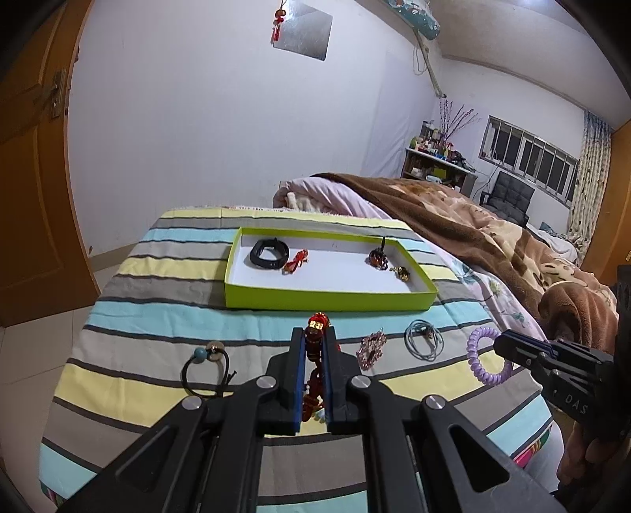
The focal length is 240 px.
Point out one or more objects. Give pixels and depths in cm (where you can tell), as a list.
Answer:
- blanket (473, 233): 71.0 cm
- black band (269, 253)
- bedspread (166, 316): 23.2 cm
- red cord (297, 261)
- beaded bracelet (316, 343)
- lime-green tray (327, 302): 27.7 cm

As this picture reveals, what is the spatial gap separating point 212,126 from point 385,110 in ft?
4.773

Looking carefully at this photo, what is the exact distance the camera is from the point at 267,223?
0.458m

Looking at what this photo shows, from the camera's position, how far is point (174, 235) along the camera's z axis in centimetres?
37.4

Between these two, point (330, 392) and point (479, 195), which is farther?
point (479, 195)

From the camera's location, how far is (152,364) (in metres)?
0.182

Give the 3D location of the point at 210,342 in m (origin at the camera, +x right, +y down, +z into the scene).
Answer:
(-0.099, 0.070, 0.216)

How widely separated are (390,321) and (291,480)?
217mm

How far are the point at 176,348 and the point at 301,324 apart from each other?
137 millimetres

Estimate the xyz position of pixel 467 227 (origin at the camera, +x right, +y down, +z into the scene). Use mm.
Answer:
(548, -154, 716)

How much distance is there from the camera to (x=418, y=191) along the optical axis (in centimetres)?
101.1

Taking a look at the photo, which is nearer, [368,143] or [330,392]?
[330,392]

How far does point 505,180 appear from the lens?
1.709 meters

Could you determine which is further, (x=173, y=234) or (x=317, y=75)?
(x=317, y=75)

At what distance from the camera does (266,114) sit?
3.786 ft

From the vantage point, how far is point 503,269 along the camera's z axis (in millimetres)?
590

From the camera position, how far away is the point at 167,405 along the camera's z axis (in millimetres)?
155

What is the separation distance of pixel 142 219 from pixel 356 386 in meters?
1.365
